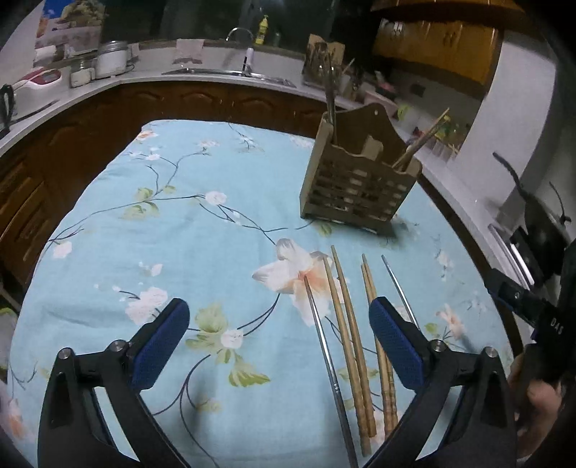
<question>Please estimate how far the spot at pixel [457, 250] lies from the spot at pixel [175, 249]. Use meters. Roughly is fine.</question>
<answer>0.55 meters</answer>
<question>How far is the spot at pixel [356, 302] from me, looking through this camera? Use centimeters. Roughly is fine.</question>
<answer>24 centimeters</answer>
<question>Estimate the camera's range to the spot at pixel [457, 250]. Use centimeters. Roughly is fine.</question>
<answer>39 centimeters</answer>
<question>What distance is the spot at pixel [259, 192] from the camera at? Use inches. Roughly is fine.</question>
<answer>14 inches</answer>
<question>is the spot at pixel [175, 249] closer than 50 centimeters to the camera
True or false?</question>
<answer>True</answer>
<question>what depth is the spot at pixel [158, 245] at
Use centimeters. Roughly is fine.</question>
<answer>23 centimeters</answer>
